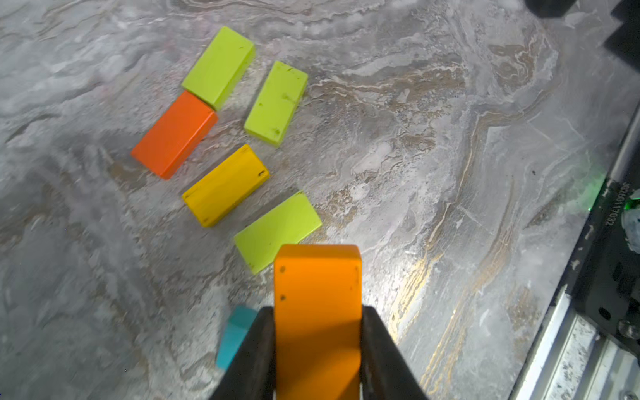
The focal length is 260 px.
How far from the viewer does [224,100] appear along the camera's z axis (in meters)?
0.21

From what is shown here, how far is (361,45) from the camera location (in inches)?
8.83

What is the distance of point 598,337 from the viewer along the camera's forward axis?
220 mm

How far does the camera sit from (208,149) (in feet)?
0.67

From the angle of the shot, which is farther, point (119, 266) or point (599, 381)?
point (599, 381)

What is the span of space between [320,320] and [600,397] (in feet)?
0.90

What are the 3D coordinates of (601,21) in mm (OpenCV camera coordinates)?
(289, -171, 251)

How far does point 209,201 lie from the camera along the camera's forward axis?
0.19 meters

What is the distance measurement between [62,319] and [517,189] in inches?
14.29

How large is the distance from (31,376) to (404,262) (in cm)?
26.8

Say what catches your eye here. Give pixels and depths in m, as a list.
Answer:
- red-orange block (174, 134): 0.190 m
- yellow block (225, 185): 0.191 m
- orange block (318, 277): 0.083 m
- teal block (235, 333): 0.186 m

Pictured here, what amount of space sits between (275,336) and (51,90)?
0.844 feet

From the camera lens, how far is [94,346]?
18.9 cm

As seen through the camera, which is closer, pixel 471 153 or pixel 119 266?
pixel 119 266

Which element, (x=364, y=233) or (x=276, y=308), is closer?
(x=276, y=308)

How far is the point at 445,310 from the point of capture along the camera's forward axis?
0.695 feet

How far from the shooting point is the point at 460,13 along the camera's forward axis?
23.7 cm

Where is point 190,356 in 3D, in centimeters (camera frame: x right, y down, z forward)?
(-9.1, 10.2, 19.4)
